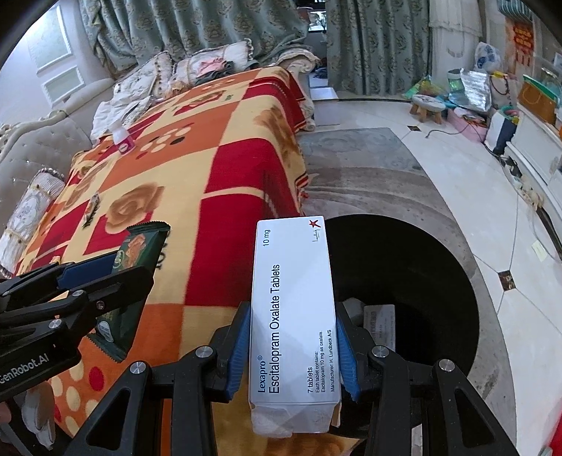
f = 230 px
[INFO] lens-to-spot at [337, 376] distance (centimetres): 7.5
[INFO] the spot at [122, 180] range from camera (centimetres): 39.3
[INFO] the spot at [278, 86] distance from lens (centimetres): 62.9
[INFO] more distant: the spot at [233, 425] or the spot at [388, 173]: spot at [388, 173]
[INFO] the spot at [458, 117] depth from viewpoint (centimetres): 116.0
